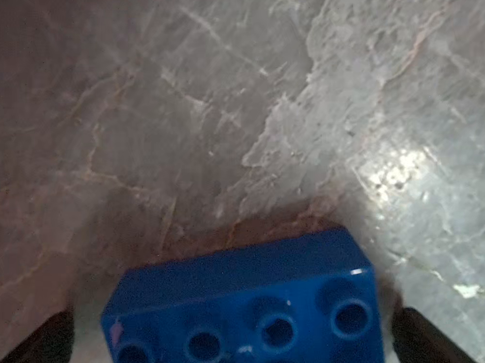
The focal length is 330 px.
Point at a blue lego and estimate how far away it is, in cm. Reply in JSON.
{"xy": [251, 328], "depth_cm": 7.4}
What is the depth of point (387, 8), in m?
0.080
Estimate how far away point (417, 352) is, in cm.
8.4
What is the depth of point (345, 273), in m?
0.072
